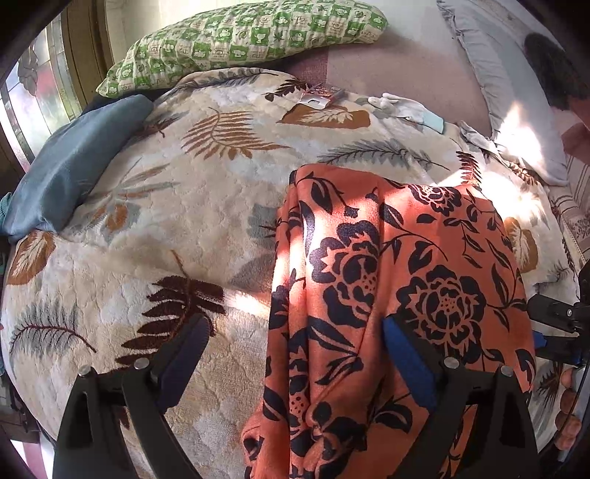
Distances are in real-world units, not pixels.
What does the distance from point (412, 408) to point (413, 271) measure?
8.1 cm

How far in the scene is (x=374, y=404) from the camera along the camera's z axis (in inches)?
3.36

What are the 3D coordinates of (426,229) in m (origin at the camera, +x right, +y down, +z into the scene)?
(0.099, -0.018, 0.149)

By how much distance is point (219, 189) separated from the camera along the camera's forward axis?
21.9 cm

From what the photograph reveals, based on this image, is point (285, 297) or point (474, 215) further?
point (474, 215)

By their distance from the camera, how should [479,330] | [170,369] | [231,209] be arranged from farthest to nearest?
[231,209] > [479,330] > [170,369]

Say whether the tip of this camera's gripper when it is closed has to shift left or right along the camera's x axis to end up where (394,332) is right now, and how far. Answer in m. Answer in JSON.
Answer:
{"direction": "right", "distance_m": 0.047}

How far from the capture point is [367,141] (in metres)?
0.29

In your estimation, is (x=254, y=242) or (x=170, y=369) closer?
(x=170, y=369)

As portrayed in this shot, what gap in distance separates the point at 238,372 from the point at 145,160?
29.6cm

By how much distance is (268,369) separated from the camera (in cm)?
11.0

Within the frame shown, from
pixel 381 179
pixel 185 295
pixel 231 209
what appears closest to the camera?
pixel 185 295

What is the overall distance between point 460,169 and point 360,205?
0.30 meters

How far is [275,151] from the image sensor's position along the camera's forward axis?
26.2cm

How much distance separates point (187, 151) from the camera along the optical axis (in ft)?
0.84

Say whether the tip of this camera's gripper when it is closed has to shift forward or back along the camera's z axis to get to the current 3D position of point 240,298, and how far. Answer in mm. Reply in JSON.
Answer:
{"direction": "forward", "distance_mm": 21}

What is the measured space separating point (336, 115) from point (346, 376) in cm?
38.7

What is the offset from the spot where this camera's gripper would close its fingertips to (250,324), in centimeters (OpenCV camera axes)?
(-3.0, 1.5, 2.0)

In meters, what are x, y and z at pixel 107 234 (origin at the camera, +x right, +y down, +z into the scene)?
(-0.196, -0.019, 0.176)

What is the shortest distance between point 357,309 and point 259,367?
0.08 meters

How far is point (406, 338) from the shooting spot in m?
0.08

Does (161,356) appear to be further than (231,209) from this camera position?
No

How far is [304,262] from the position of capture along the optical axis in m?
0.13

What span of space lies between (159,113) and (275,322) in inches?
17.56

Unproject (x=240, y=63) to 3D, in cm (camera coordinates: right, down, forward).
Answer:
(-11.4, -40.2, 34.2)

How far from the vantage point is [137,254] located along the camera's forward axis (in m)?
0.16

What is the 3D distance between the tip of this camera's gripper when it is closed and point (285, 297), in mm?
10
